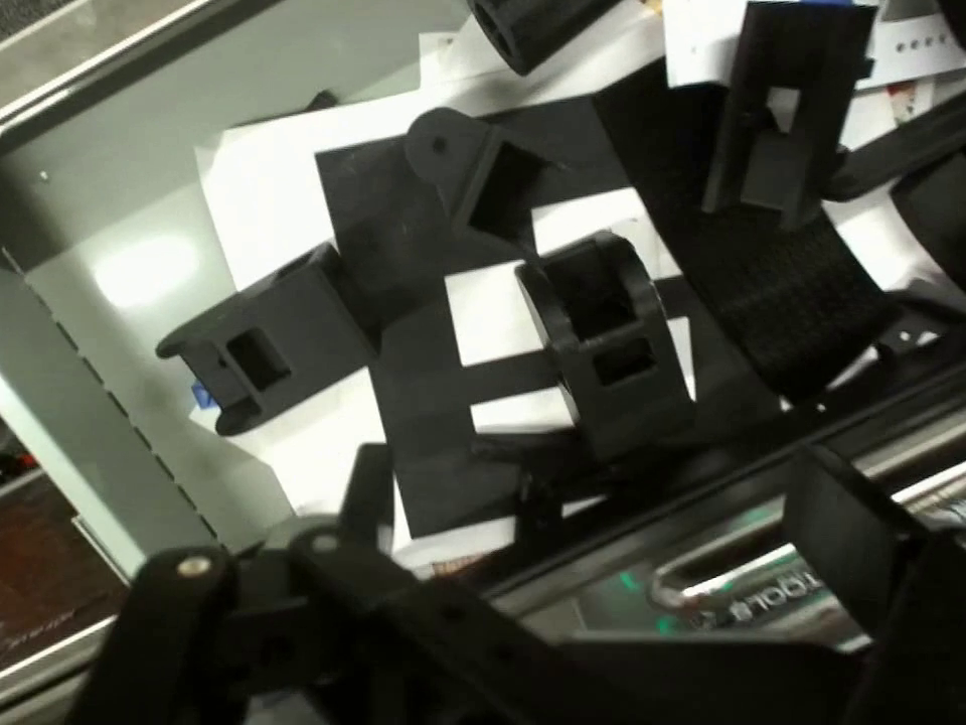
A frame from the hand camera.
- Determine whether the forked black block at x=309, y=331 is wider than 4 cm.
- Yes.
